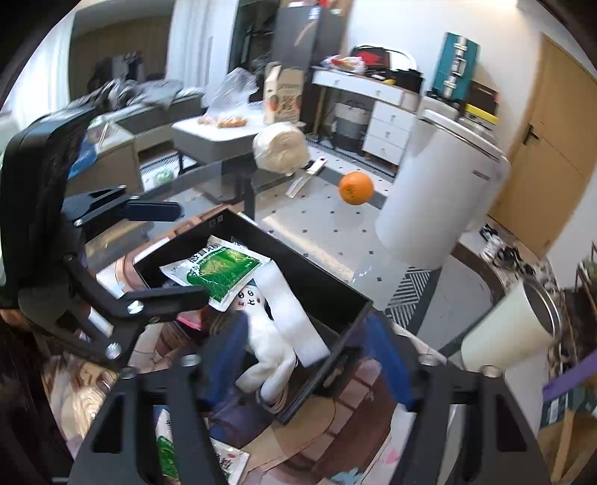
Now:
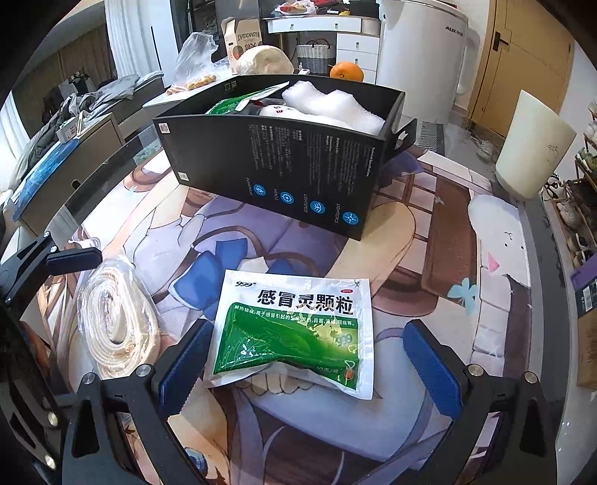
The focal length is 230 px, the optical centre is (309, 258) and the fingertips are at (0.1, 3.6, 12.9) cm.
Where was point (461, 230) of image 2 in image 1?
[373, 430]
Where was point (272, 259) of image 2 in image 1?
[212, 422]
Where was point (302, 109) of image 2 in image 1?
[265, 307]
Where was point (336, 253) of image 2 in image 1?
[257, 432]
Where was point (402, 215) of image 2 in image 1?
[324, 411]
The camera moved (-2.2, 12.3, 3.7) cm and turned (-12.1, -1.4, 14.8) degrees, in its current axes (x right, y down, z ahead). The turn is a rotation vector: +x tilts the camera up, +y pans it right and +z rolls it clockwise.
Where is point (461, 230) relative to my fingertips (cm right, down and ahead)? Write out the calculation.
Same point in image 1: (373, 430)
Lens distortion: too large to triangulate
Depth ~ 15.6 cm
Right of the camera ~ 12.4 cm
Down from the camera ~ -2.4 cm
Offset = (right, down, depth) - fingertips = (12.4, -2.4, 15.6) - (0.1, 3.6, 12.9) = (12.3, -6.0, 2.7) cm
Between the fingers? no
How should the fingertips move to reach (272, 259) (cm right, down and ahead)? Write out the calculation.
Same point in image 1: (212, 422)
Lens distortion: too large to triangulate
Depth ~ 14.0 cm
Right of the camera = (x - centre x) * depth / focal length = (272 - 309) * 14.0 / 230 = -2.3 cm
Down from the camera = (y - centre y) * depth / focal length = (259 - 258) * 14.0 / 230 = 0.1 cm
Offset = (right, down, depth) - fingertips = (-2.3, 0.1, 14.0) - (0.1, 3.6, 12.9) = (-2.4, -3.5, 1.1) cm
Between the fingers? no
